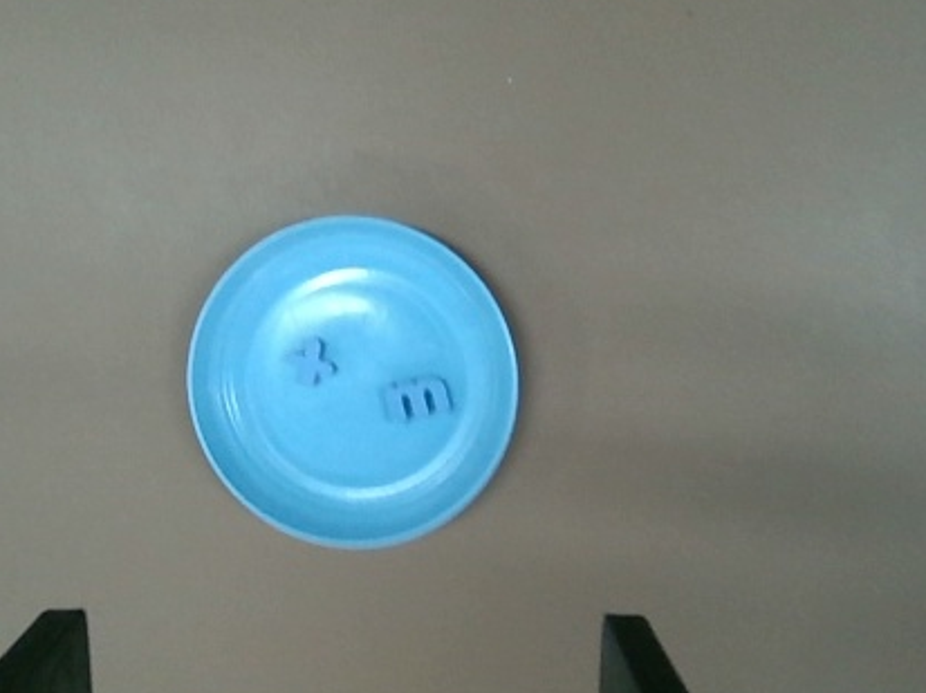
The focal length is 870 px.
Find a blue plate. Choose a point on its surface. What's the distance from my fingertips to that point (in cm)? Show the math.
Where the fingertips would meet: pixel (345, 663), depth ≈ 16.4 cm
Blue plate: pixel (350, 357), depth ≈ 53.9 cm
Ahead = object depth - fingertip depth = 53.9 - 16.4 = 37.5 cm
Right of the fingertips ≈ -2.0 cm
Down from the fingertips ≈ -4.8 cm
Straight-line distance = sqrt(ahead^2 + right^2 + down^2) = sqrt(37.5^2 + (-2.0)^2 + (-4.8)^2) = 37.9 cm
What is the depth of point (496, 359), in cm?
52.0
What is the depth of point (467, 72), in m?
0.522
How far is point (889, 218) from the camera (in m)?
0.507
